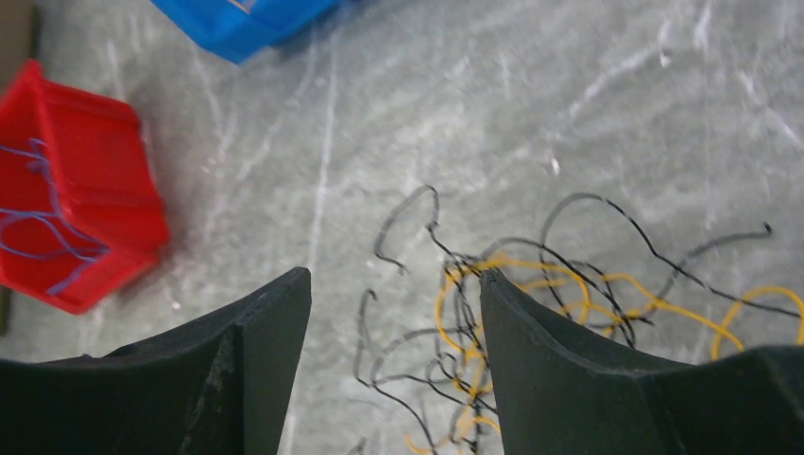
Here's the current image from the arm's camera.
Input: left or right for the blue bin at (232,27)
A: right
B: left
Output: B
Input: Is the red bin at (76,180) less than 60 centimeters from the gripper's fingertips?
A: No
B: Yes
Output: B
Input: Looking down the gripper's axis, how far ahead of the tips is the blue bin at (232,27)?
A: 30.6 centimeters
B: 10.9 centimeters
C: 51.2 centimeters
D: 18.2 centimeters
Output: D
